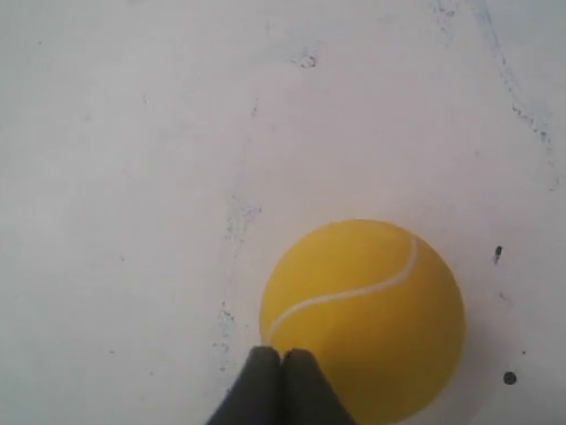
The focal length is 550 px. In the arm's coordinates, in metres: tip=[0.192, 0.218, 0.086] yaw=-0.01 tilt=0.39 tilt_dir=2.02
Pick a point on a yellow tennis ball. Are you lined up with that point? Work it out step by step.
Yellow tennis ball: pixel (361, 295)
Where the gripper would land: (315, 332)
Error right in the image ≈ 0.017 m
Error up in the image ≈ 0.019 m
Image right, in the arm's axes = (cos(yaw), sin(yaw)) = (cos(-0.01), sin(-0.01)) = (1.000, -0.010)
Image up, in the arm's axes = (-sin(yaw), cos(yaw)) = (0.010, 1.000)
Move = error right * image right + error up * image up = 0.017 * (1.000, -0.010) + 0.019 * (0.010, 1.000) = (0.017, 0.019) m
New position = tip + move = (0.192, 0.218) + (0.017, 0.019) = (0.209, 0.237) m
Length of the move = sqrt(0.017^2 + 0.019^2) = 0.025 m
Lined up (within 0.02 m)? 0.025 >= 0.02, so no
